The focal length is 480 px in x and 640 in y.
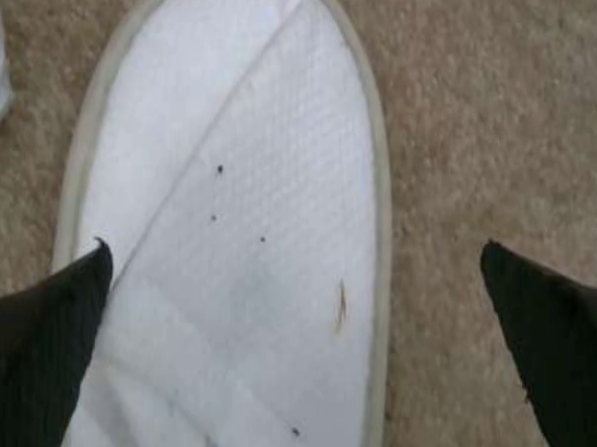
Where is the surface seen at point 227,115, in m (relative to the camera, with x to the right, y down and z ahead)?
(-0.027, -0.030, 0.181)

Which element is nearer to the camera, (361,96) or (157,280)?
(157,280)

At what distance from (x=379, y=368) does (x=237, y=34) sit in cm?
11.1

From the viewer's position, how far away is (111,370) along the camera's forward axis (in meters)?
0.141

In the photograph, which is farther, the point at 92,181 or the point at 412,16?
the point at 412,16

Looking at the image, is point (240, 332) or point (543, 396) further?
point (240, 332)

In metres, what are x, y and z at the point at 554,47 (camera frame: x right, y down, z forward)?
(0.122, -0.063, 0.242)

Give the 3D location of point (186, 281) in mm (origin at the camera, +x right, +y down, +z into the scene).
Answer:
(-38, 15, 158)

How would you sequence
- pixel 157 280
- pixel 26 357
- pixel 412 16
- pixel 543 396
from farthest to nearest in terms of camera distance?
pixel 412 16
pixel 157 280
pixel 543 396
pixel 26 357

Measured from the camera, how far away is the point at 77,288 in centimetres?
9.8

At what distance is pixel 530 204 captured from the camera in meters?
0.206

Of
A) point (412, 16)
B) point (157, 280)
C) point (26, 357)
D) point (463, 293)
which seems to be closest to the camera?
point (26, 357)

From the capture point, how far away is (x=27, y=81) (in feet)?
0.563

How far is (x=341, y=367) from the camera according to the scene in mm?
164

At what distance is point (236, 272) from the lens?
0.537 ft

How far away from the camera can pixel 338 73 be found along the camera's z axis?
20.3 centimetres

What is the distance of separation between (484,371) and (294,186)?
0.086m

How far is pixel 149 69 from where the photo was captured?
7.03 inches

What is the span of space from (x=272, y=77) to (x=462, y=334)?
0.337 feet

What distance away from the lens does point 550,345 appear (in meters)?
0.100

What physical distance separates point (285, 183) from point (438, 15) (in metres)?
0.106

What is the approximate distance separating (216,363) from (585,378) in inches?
4.00
